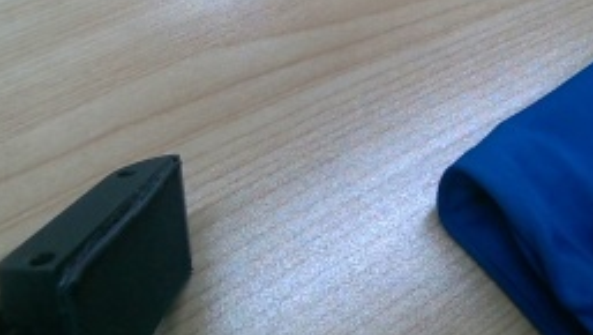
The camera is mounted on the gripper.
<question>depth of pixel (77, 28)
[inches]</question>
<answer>The depth is 5.3 inches.</answer>
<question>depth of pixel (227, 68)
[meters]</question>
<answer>Roughly 0.126 meters.</answer>
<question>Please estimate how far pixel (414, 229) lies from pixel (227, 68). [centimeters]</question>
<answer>The distance is about 6.0 centimeters.</answer>
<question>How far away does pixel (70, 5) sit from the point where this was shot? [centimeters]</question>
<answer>The depth is 13.8 centimeters.</answer>
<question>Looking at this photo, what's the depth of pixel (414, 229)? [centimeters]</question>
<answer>About 10.3 centimeters.</answer>
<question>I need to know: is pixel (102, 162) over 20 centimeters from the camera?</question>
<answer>No.</answer>
